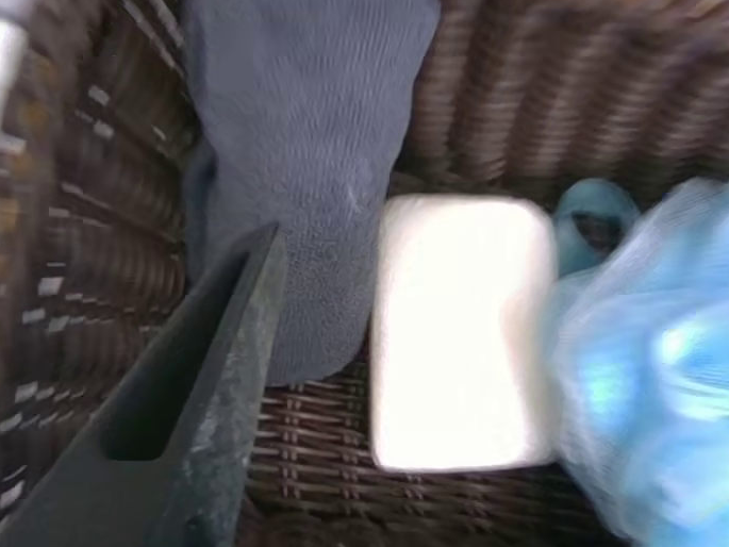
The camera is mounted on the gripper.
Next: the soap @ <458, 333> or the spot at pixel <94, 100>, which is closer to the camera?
The spot at pixel <94, 100>
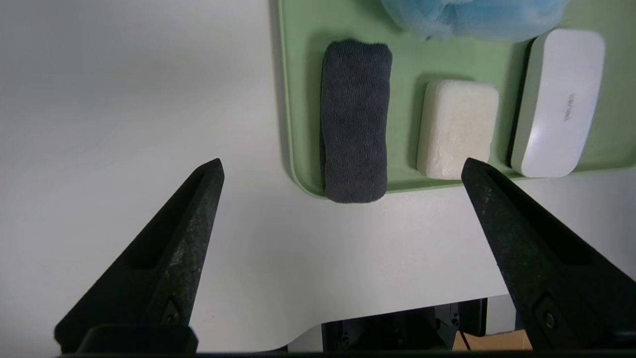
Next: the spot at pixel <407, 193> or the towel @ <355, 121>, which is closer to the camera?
The towel @ <355, 121>
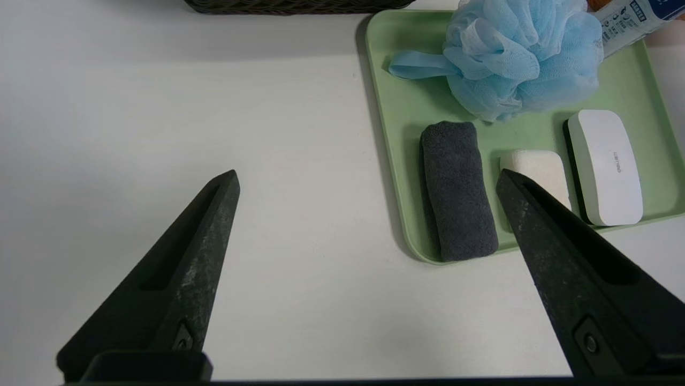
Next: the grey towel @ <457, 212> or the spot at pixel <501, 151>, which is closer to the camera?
The grey towel @ <457, 212>
